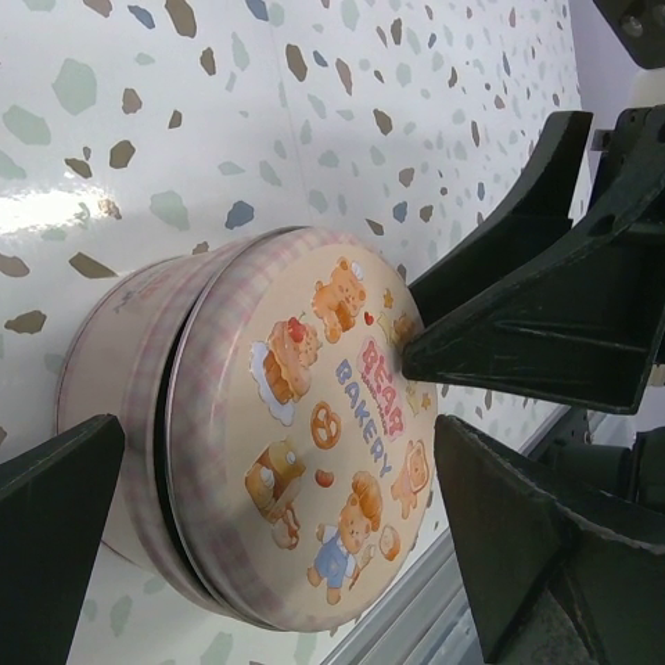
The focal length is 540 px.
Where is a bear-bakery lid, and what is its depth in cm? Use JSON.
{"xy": [301, 474], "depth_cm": 15.9}
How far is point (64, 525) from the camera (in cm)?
11.1
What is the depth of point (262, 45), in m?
0.268
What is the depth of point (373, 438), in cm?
18.8
